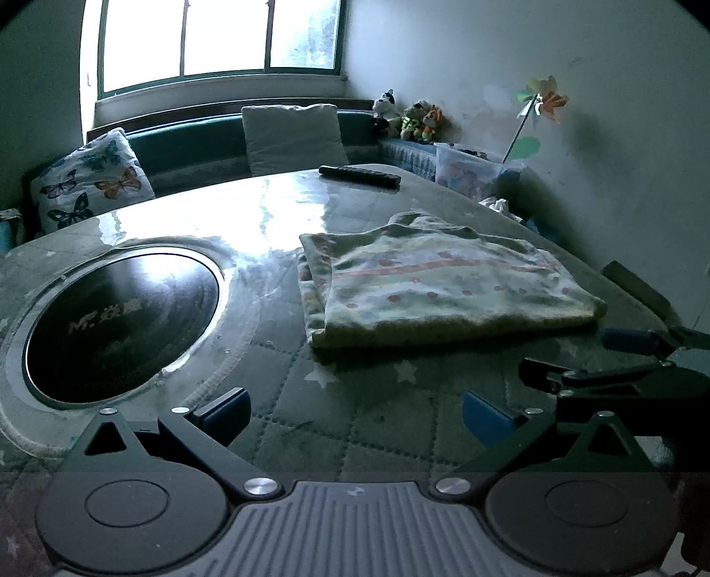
Question: Of the surface at (459, 203) and the surface at (168, 418), which has the smaller depth?
Answer: surface at (168, 418)

Question: camera to the surface at (488, 62) distance pls
Use centimetres. Digits only.
Answer: 133.6

Question: For this image, determine the depth of the surface at (426, 190). Use centimetres. Digits only.
Answer: 61.0

Question: The surface at (366, 101) vs the surface at (397, 178): is the first one farther from the camera? (yes/no)
Answer: yes

Question: distance camera the surface at (273, 79)
Use centimetres. Digits only.
Answer: 210.0

Question: How far is the surface at (397, 178) from the surface at (273, 79) in centimetres? Digits only.
Answer: 231.9

Question: Can you estimate how far the surface at (366, 101) is from the surface at (426, 190) in centimetres? Digits only.
Answer: 214.4

